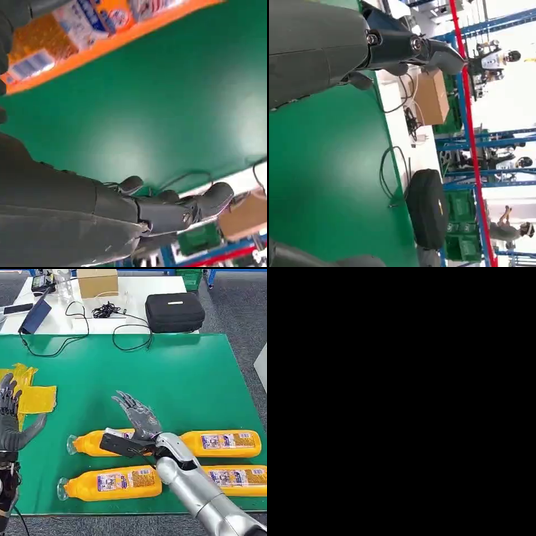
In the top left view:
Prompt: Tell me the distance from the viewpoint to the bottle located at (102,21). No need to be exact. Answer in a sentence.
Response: The range from the camera to the bottle located at (102,21) is 177 mm.

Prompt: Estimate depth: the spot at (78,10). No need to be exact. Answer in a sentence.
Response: The scene depth at the spot at (78,10) is 167 mm.

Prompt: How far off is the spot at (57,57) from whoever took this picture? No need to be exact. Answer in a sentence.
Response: Measured from the camera, the spot at (57,57) is 190 mm away.

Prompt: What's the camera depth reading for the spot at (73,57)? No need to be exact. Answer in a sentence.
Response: From the viewpoint of this photo, the spot at (73,57) is 194 mm away.

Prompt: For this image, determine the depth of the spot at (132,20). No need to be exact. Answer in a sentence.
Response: The z-distance from the camera to the spot at (132,20) is 182 mm.

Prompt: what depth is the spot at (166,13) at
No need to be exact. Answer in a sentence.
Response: Measured from the camera, the spot at (166,13) is 184 mm away.

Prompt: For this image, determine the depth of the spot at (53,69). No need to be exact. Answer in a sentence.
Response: Along the camera's viewing axis, the spot at (53,69) is 199 mm out.

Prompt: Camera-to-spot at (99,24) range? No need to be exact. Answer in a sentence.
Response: The spot at (99,24) is at a depth of 177 mm.

